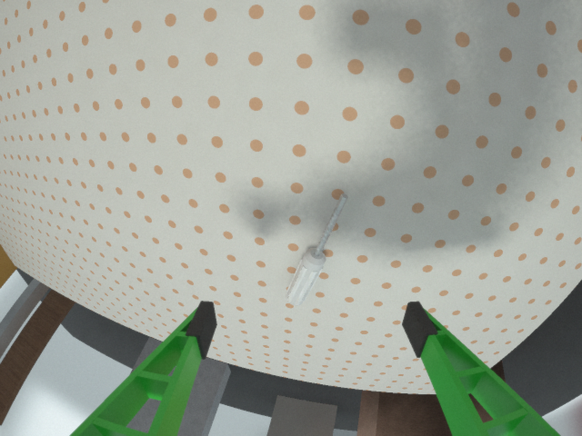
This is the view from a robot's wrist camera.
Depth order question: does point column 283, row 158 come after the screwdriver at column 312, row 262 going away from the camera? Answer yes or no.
no
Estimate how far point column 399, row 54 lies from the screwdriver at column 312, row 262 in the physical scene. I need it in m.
about 0.141 m
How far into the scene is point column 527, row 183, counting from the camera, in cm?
about 13.6 cm
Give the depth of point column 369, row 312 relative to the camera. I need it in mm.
about 242 mm
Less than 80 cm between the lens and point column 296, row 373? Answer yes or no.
yes
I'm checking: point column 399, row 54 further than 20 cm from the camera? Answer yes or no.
no
